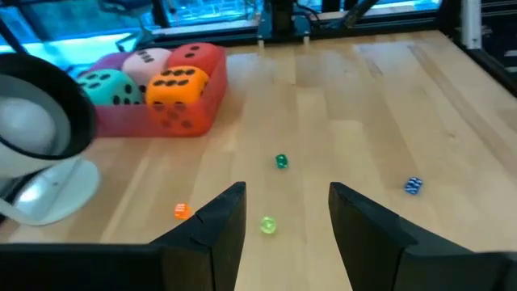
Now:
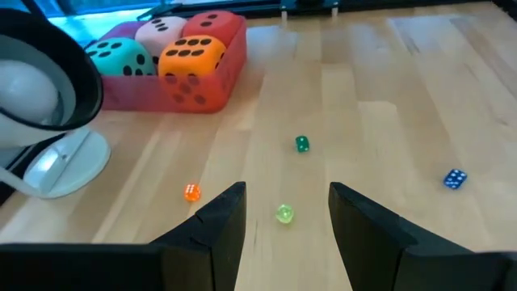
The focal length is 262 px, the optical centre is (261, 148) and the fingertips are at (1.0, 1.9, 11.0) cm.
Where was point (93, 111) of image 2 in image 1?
[87, 139]
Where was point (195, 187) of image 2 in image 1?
[185, 206]
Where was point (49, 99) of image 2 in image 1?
[47, 131]
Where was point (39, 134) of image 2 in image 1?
[37, 164]
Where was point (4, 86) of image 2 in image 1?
[6, 121]
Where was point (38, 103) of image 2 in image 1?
[37, 135]
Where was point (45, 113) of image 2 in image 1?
[43, 144]
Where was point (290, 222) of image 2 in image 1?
[274, 233]
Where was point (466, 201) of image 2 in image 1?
[424, 205]
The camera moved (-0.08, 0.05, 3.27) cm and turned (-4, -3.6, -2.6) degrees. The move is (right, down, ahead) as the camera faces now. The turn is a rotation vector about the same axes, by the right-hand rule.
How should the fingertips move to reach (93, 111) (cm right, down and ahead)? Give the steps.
Match in image 1: (87, 139)
Lens distortion: small
With the camera's turn undone = (87, 139) rotated by (4, 3.6, 2.6) degrees = (110, 114)
Shift in x = 110 − 93 = 17 px
Pixels from centre = 110 − 261 = -151 px
Depth = (focal length × move right − pixels from centre × move ahead) ÷ shift = (262 × (-0.08) − (-151) × 3.27) ÷ 17 = (-20.96 − (-493.77)) ÷ 17 = 472.81 ÷ 17 = 27.8 cm
Right of the camera ≈ -18.0 cm
Down from the camera ≈ -4.0 cm
From the fingertips = (right, down, depth) − fingertips = (-18.0, -4.0, 27.8) − (1.0, 1.9, 11.0) = (-19.0, -5.9, 16.8) cm
Between the fingers? no
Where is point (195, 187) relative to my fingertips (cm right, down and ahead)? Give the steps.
Match in image 1: (185, 206)
Lens distortion: small
With the camera's turn undone = (185, 206) rotated by (4, 3.6, 2.6) degrees = (201, 183)
Shift in x = 201 − 195 = 6 px, too small to triangulate
Depth by eye ≈ 28.9 cm
Right of the camera = (x − centre x) × depth ÷ focal length = (195 − 261) × 28.9 ÷ 262 = -7.3 cm
Down from the camera = (y − centre y) × depth ÷ focal length = (187 − 148) × 28.9 ÷ 262 = 4.3 cm
From the fingertips = (right, down, depth) − fingertips = (-7.3, 4.3, 28.9) − (1.0, 1.9, 11.0) = (-8.3, 2.4, 17.9) cm
Between the fingers? no
